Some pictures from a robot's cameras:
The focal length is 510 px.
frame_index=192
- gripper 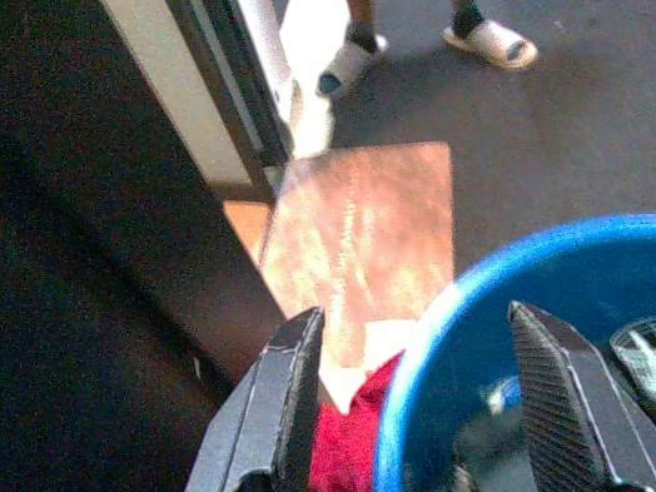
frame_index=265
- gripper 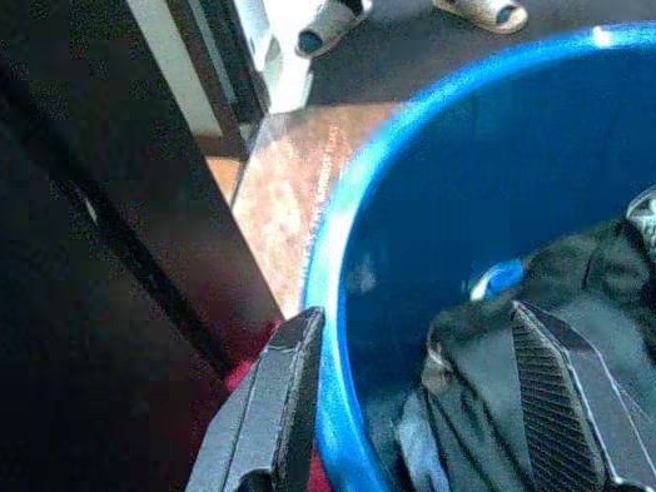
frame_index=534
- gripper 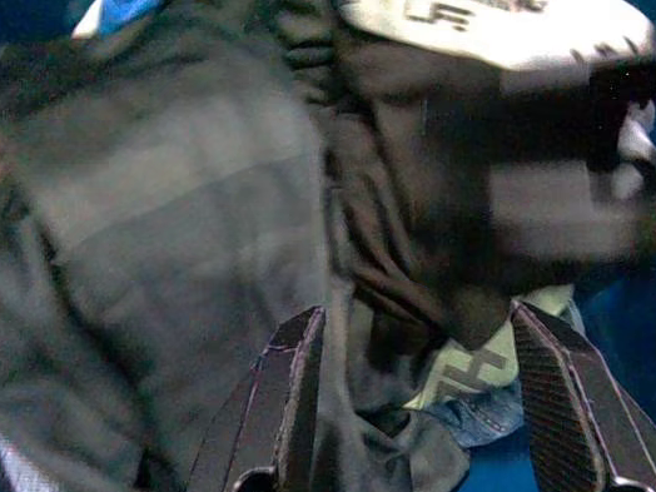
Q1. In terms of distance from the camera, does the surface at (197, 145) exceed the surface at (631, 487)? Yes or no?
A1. Yes

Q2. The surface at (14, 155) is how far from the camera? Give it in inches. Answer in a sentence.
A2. Measured from the camera, the surface at (14, 155) is 6.5 inches away.

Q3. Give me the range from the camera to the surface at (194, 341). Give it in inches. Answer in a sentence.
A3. From the viewpoint of this photo, the surface at (194, 341) is 6.2 inches away.

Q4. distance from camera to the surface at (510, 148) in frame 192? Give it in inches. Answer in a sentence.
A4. Measured from the camera, the surface at (510, 148) in frame 192 is 40.3 inches away.

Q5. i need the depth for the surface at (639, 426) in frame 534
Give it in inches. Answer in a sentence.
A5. The camera is separated from the surface at (639, 426) in frame 534 by 2.8 inches.

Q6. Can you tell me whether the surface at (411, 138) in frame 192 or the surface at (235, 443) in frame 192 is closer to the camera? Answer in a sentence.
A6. In the comparison between the surface at (411, 138) in frame 192 and the surface at (235, 443) in frame 192, the closer to the camera is the surface at (235, 443) in frame 192.

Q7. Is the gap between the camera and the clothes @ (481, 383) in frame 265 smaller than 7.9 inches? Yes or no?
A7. No

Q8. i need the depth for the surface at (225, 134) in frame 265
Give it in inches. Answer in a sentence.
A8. The surface at (225, 134) in frame 265 has a depth from the camera of 39.5 inches.

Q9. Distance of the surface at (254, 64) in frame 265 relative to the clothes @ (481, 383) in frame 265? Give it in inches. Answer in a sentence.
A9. Measured point to point, the clothes @ (481, 383) in frame 265 and the surface at (254, 64) in frame 265 are 37.0 inches apart.

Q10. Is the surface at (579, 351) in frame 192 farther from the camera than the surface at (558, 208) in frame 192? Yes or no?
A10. No

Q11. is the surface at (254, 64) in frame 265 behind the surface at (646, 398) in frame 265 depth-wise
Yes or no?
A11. Yes

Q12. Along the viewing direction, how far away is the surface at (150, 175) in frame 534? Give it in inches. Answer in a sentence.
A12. The z-distance from the camera to the surface at (150, 175) in frame 534 is 6.4 inches.

